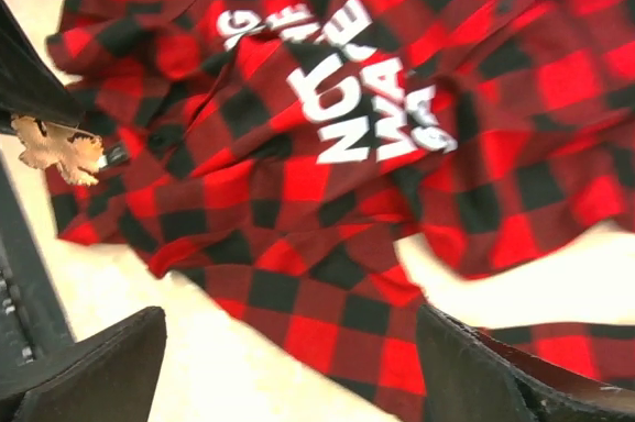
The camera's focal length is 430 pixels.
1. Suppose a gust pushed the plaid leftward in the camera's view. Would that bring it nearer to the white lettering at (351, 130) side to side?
no
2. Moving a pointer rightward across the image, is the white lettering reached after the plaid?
yes
